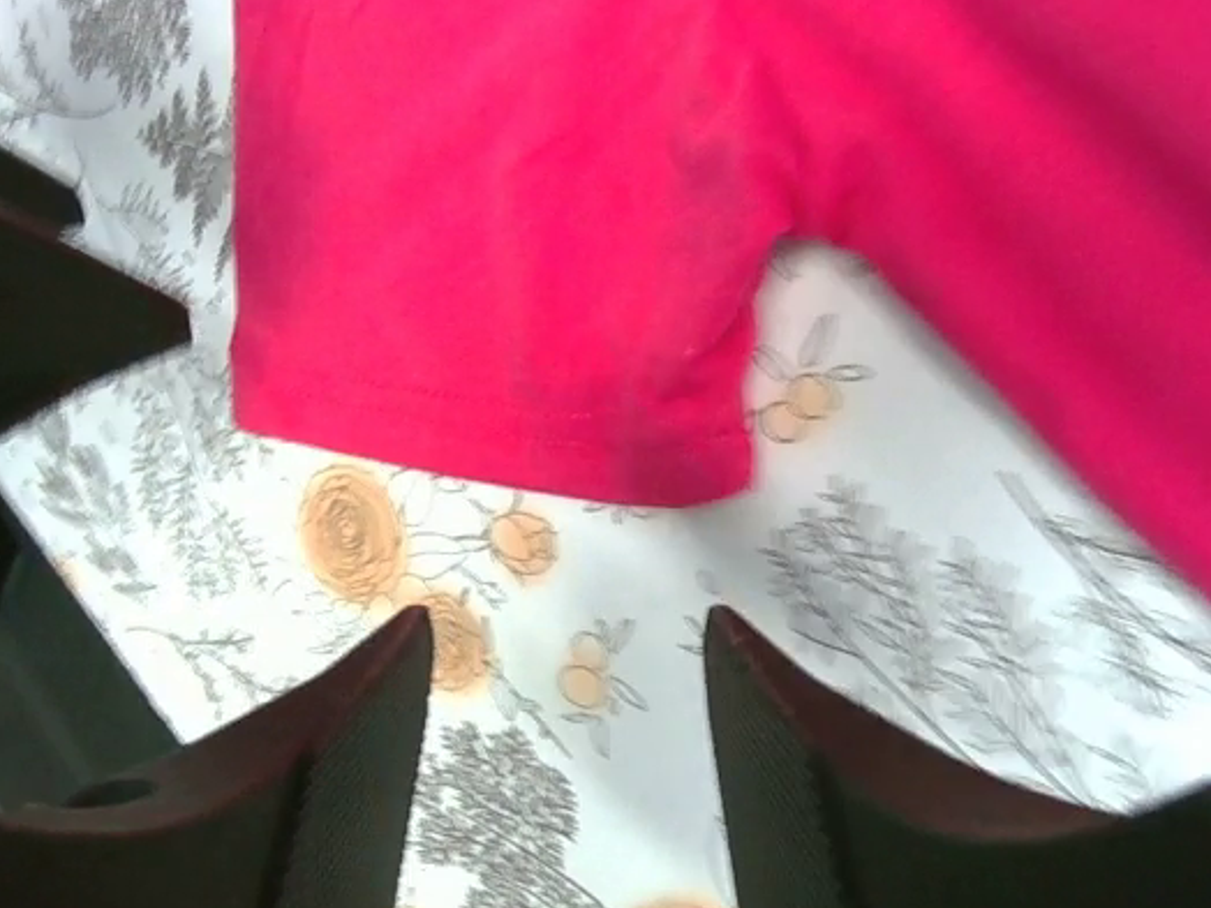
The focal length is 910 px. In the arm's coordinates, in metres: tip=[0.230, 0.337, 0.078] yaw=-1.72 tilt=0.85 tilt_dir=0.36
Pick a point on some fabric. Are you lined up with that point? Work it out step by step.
Fabric: pixel (530, 169)
Spot straight below the gripper: (707, 556)
Offset right in the picture ≈ -0.043 m
Offset up in the picture ≈ 0.087 m
Picture right, in the arm's axes = (cos(yaw), sin(yaw)) = (cos(-1.72), sin(-1.72)) = (-0.149, -0.989)
Picture up, in the arm's axes = (-sin(yaw), cos(yaw)) = (0.989, -0.149)
Move = offset right × picture right + offset up × picture up = -0.043 × (-0.149, -0.989) + 0.087 × (0.989, -0.149) = (0.092, 0.030) m
New position = tip + move = (0.230, 0.337) + (0.092, 0.030) = (0.322, 0.367) m
Length of the move = √(0.092² + 0.030²) = 0.097 m
Lined up (within 0.02 m)? 0.097 ≥ 0.02, so no
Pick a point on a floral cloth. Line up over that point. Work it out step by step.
Floral cloth: pixel (914, 551)
Spot straight below the gripper: (707, 556)
Offset right in the picture ≈ 0.044 m
Offset up in the picture ≈ 0.005 m
Picture right, in the arm's axes = (cos(yaw), sin(yaw)) = (cos(-1.72), sin(-1.72)) = (-0.149, -0.989)
Picture up, in the arm's axes = (-sin(yaw), cos(yaw)) = (0.989, -0.149)
Move = offset right × picture right + offset up × picture up = 0.044 × (-0.149, -0.989) + 0.005 × (0.989, -0.149) = (-0.002, -0.044) m
New position = tip + move = (0.230, 0.337) + (-0.002, -0.044) = (0.228, 0.293) m
Length of the move = √((-0.002)² + (-0.044)²) = 0.044 m
Already lined up (within 0.02 m)? 0.044 ≥ 0.02, so no
